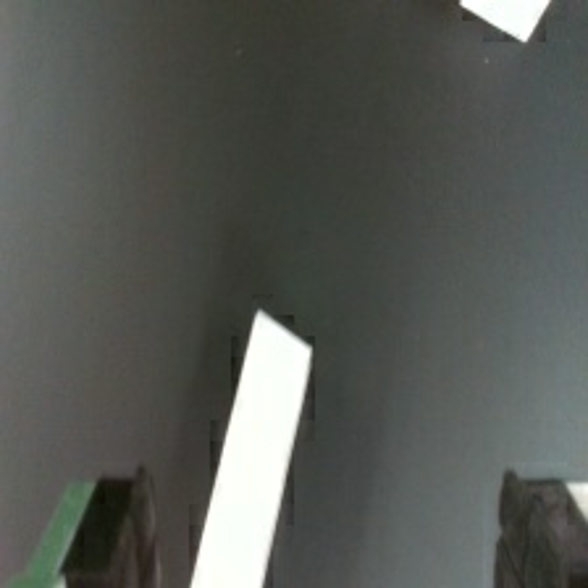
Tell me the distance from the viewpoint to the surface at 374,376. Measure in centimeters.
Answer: ~16.8 cm
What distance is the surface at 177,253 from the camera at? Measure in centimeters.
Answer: ~17.7 cm
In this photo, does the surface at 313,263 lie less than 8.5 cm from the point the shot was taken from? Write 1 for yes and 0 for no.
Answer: 0
